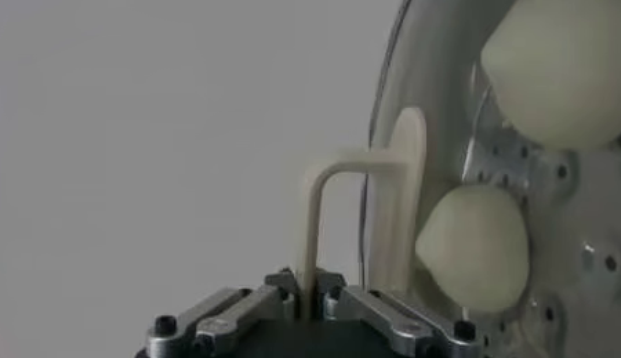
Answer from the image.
Q1. How far does the spot at (62, 21) lie from the point of view of this shot?
A1. Approx. 44.7 cm.

Q2. How far away does the spot at (224, 42) sit from the point where this was shot?
A2. Approx. 47.5 cm.

Q3. How far is the spot at (371, 85) from where the picture was taken?
A3. Approx. 50.3 cm.

Q4. Let me know the depth of the spot at (51, 15).
A4. Approx. 44.5 cm.

Q5. Checking: how far is the spot at (22, 0) from my camera right now?
A5. Approx. 43.8 cm.

Q6. depth of the spot at (182, 65)
A6. Approx. 47.3 cm.

Q7. So how far away from us is the spot at (244, 100) in this picture?
A7. Approx. 48.8 cm.

